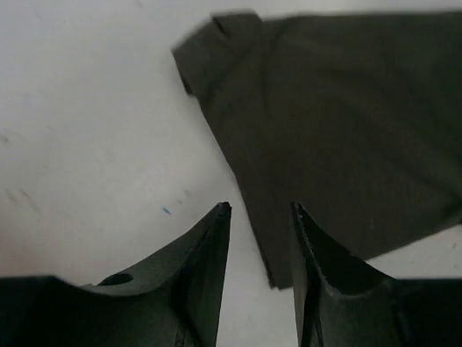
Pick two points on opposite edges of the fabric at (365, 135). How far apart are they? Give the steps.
Real span ≈ 16.1 cm
Endpoints: (338, 16), (392, 249)
Span in pixels = sqrt((392 - 338)^2 + (249 - 16)^2) = 239 px
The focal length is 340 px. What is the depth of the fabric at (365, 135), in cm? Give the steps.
Depth = focal length * real span / span in pixels = 340 * 16.1 / 239 = 22.9 cm
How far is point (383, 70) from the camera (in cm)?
22.4
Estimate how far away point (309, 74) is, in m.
0.221
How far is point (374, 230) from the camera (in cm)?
23.1
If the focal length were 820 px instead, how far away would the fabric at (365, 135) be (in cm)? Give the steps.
Depth = focal length * real span / span in pixels = 820 * 16.1 / 239 = 55.2 cm
